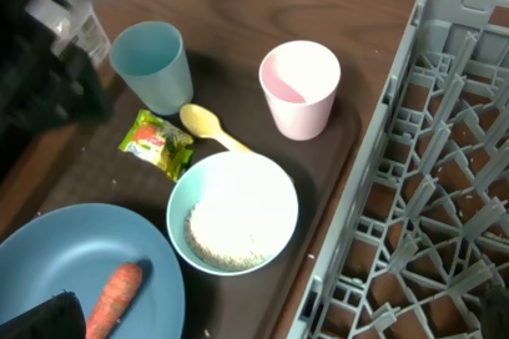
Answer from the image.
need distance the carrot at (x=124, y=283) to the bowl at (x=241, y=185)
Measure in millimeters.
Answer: 143 mm or so.
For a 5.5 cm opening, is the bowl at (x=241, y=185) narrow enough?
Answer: No
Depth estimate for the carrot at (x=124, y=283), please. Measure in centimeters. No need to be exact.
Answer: It's roughly 37 cm from the lens.
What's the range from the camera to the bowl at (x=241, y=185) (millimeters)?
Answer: Close to 409 mm.
